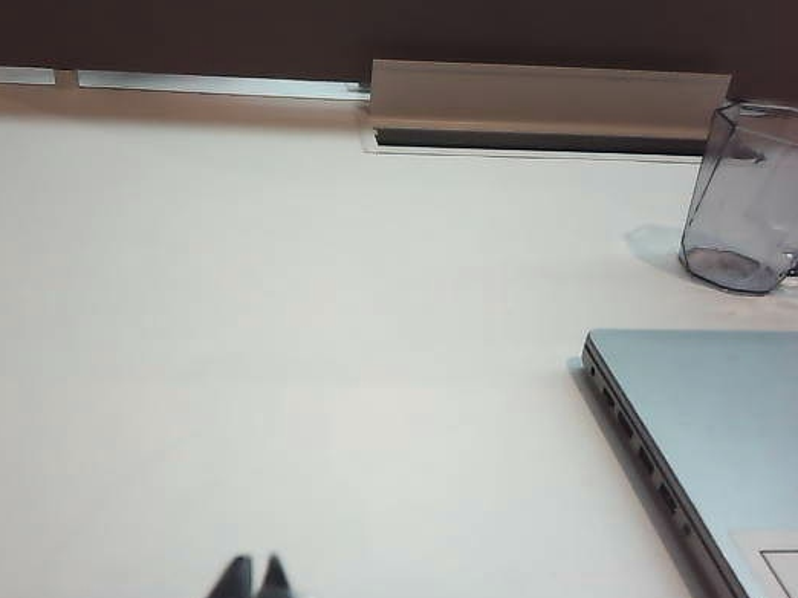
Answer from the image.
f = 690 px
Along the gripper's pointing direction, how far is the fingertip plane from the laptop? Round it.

about 8 inches

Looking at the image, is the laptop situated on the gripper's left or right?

right

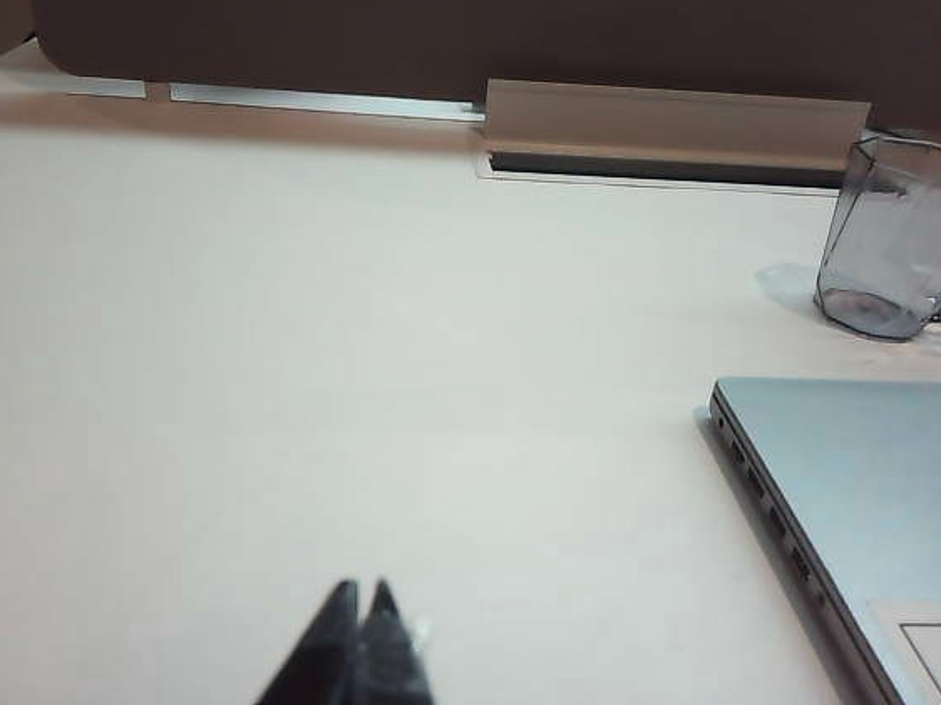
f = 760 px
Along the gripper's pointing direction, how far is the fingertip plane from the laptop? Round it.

about 7 inches

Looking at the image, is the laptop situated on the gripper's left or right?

right

